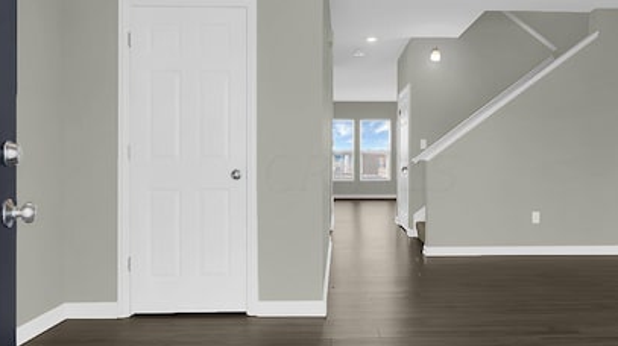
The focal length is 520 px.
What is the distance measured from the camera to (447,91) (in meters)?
7.03

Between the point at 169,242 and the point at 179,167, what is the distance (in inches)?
19.4

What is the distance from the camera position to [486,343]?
2.80 meters

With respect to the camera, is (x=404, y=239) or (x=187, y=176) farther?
(x=404, y=239)

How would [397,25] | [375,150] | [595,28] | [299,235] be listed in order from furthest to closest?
[375,150], [397,25], [595,28], [299,235]

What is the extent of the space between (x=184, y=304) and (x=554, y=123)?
429 centimetres

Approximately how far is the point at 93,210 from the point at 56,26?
1181mm

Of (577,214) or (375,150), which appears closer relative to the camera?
(577,214)

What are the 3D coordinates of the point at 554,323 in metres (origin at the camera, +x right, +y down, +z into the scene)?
(1.55, 0.95, 3.11)

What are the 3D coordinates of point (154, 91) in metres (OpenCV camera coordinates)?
(-1.00, -0.53, 3.48)

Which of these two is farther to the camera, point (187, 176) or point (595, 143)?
point (595, 143)

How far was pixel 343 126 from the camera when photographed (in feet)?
46.9

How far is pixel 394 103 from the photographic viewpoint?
1422cm

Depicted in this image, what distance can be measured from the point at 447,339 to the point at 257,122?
179 centimetres

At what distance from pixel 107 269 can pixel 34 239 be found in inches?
19.4

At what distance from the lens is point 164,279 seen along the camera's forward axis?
3.51m

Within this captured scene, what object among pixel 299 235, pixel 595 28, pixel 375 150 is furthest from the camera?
pixel 375 150

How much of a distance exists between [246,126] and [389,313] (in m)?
1.57

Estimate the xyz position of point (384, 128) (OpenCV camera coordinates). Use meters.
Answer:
(2.14, -1.25, 14.25)

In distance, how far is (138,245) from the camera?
3502 millimetres

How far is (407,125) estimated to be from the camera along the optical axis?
743 centimetres

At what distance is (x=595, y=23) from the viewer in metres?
5.40

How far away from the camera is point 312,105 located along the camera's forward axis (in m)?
3.40
